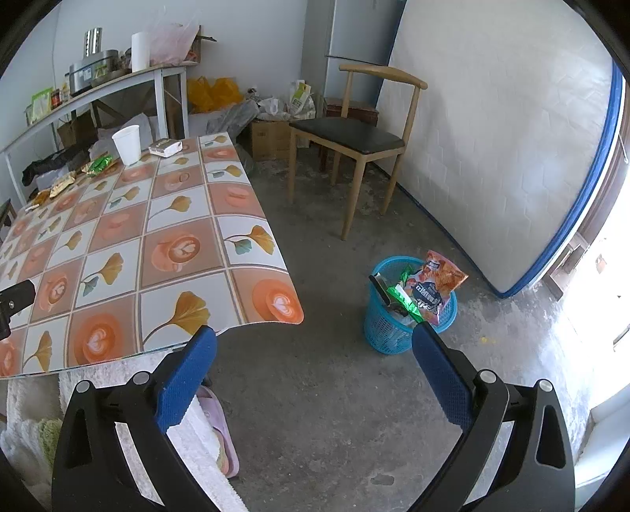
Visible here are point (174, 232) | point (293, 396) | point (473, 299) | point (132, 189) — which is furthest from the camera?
point (473, 299)

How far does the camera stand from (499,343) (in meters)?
0.70

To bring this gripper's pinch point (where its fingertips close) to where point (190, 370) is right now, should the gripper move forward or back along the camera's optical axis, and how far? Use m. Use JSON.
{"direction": "back", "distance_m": 0.050}

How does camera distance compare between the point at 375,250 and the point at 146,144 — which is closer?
the point at 375,250

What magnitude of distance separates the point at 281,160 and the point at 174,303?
1.53m

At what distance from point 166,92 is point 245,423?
5.945 feet

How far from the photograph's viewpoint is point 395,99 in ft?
4.13

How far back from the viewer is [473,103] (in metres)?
0.76

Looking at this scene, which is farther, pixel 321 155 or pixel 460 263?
pixel 321 155

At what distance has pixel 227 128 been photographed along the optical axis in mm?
1208

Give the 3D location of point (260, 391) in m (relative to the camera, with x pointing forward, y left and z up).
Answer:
(0.570, 0.136, -0.346)

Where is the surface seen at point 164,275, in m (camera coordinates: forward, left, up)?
(0.218, 0.152, -0.015)

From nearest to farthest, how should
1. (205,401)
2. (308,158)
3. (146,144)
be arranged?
(205,401)
(146,144)
(308,158)

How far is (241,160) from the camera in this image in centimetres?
125.9

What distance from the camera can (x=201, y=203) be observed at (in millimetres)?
313

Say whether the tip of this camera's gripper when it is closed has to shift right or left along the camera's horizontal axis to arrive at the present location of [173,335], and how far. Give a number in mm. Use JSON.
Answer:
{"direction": "left", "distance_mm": 118}

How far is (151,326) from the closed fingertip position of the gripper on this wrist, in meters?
0.15

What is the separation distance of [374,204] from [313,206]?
337mm

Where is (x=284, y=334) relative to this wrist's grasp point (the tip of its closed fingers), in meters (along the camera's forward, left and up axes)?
(0.569, 0.081, -0.182)

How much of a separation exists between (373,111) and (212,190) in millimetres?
1195

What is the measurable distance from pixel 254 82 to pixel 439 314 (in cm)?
218.6

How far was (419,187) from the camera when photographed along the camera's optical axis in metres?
1.25

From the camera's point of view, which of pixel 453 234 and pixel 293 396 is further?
pixel 453 234

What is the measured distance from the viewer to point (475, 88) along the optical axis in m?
0.72

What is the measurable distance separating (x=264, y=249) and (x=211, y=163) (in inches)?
10.44

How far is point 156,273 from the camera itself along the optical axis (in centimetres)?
21.7

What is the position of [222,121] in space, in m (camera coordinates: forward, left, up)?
(1.281, 0.564, 0.887)
